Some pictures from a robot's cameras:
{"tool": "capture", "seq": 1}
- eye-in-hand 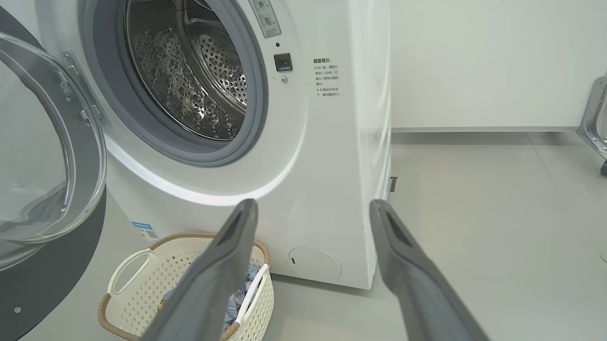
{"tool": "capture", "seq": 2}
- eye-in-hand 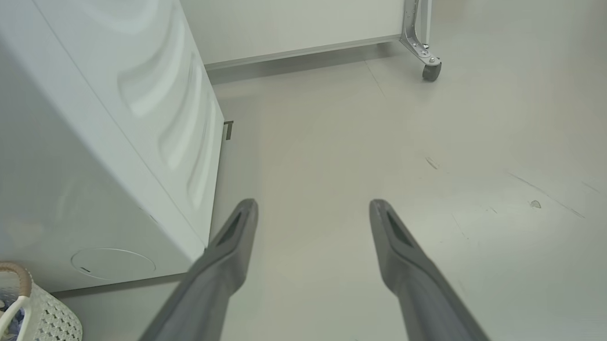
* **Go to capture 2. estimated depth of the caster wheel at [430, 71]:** 0.78 m
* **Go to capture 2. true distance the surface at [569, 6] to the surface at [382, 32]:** 0.85 m
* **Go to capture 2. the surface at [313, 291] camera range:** 0.43 m
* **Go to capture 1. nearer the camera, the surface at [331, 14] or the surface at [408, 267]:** The surface at [408, 267]
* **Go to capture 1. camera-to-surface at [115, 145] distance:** 0.55 m
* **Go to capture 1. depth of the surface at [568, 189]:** 0.72 m
